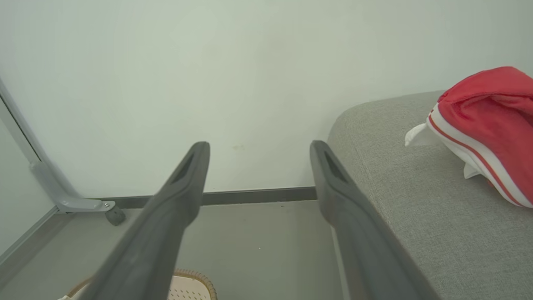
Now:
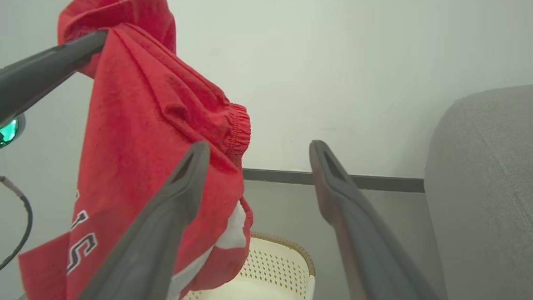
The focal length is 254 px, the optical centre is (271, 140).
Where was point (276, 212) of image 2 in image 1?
[187, 236]
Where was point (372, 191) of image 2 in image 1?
[284, 203]
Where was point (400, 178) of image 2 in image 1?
[307, 187]
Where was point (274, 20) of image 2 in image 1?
[166, 36]
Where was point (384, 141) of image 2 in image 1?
[288, 154]
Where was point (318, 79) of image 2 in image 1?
[218, 95]
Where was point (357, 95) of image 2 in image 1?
[257, 110]
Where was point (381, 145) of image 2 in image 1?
[285, 158]
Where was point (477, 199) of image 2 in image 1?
hidden
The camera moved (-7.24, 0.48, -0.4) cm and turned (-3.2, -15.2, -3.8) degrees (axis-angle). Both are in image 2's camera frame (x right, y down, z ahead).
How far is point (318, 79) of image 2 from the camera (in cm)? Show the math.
In image 1: (218, 95)
Lens distortion: small
Without the rotation = (218, 95) rotated by (3.2, 15.2, 3.8) degrees = (289, 80)
Parallax in x = 289 - 318 = -29 px
Pixels from centre = 289 - 271 = 18 px
Depth = (focal length × move right - pixels from centre × move ahead) / parallax = (254 × (-7.24) - 18 × (-0.4)) / (-29) = (-1838.96 - (-7.2)) / (-29) = -1831.76 / (-29) = 63.2 cm
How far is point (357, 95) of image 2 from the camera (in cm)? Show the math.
In image 1: (257, 110)
Lens distortion: small
Without the rotation = (257, 110) rotated by (3.2, 15.2, 3.8) degrees = (328, 96)
Parallax in x = 328 - 357 = -29 px
Pixels from centre = 328 - 271 = 57 px
Depth = (focal length × move right - pixels from centre × move ahead) / parallax = (254 × (-7.24) - 57 × (-0.4)) / (-29) = (-1838.96 - (-22.8)) / (-29) = -1816.16 / (-29) = 62.6 cm
